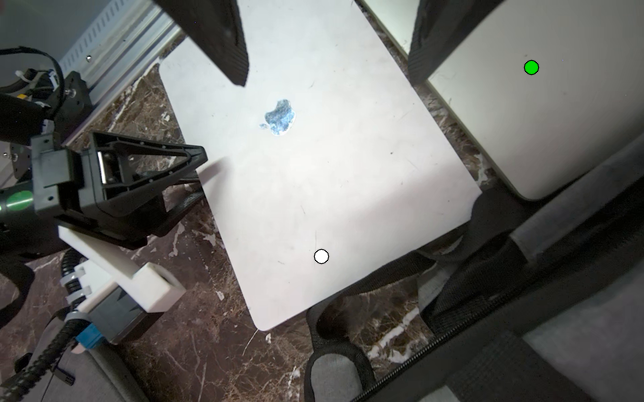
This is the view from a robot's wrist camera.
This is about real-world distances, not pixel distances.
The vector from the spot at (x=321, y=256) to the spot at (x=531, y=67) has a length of 19.0 cm.
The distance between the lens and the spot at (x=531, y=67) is 14.7 cm.
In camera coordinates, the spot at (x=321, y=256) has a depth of 18.7 cm.
